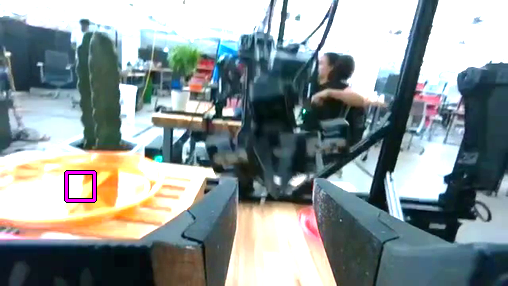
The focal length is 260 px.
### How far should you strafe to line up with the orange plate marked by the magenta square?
left: 19.3 centimeters

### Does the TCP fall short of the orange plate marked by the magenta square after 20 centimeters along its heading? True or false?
false

